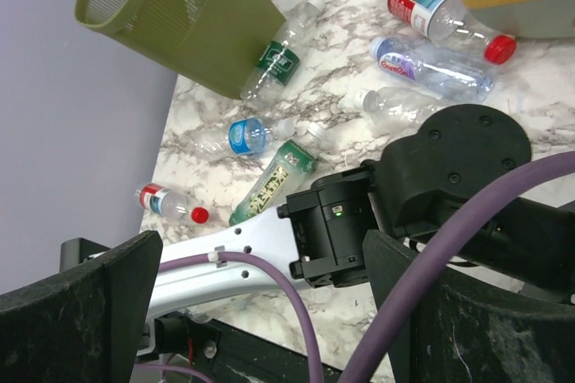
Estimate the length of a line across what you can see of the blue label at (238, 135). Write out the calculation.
True span ≈ 6.0 cm
Opposite edges: (236, 122), (241, 154)
Span in the image = √((241 − 236)² + (154 − 122)²) = 32 px
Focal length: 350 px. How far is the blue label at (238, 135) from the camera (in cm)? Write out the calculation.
Distance = focal length × true span ÷ span in the image = 350 × 6.0 ÷ 32 = 65.6 cm
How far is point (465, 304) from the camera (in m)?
0.07
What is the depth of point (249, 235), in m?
0.26
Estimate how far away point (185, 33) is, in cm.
54.5
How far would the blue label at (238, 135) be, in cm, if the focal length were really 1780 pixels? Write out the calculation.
Distance = focal length × true span ÷ span in the image = 1780 × 6.0 ÷ 32 = 333.8 cm
